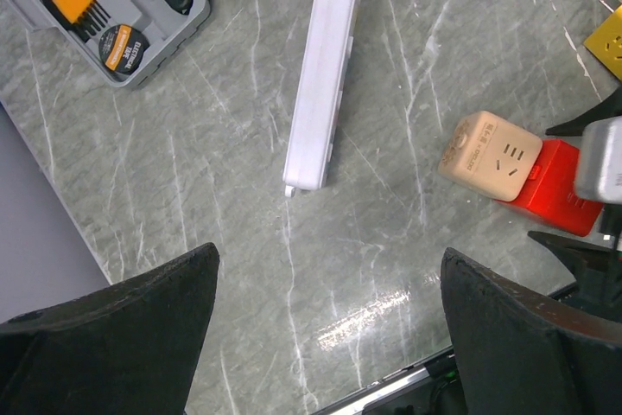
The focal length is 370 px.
1. Using the usual image convention with the origin at the top-left corner, which has a smaller row index: the white plastic power strip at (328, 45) or the beige cube adapter at (491, 151)?
the white plastic power strip
2. Going to the red cube adapter at (548, 201) after the white plastic power strip, would the gripper head right or left?
right
3. In a per-half count of items, which half's total, left or right, does the beige cube adapter at (491, 151) add to?
right
4. If the wrist rolled 180 degrees so the camera is upside down, would the red cube adapter at (548, 201) show up to the right or left of the white plastic power strip?
left
5. A horizontal line sweeps up the photo from the bottom edge. Which of the white plastic power strip or the beige cube adapter at (491, 151) does it touch first?
the beige cube adapter
6. To push the beige cube adapter at (491, 151) off the farther of the photo's left and right edges, which side of it do I poke, right or left?
right
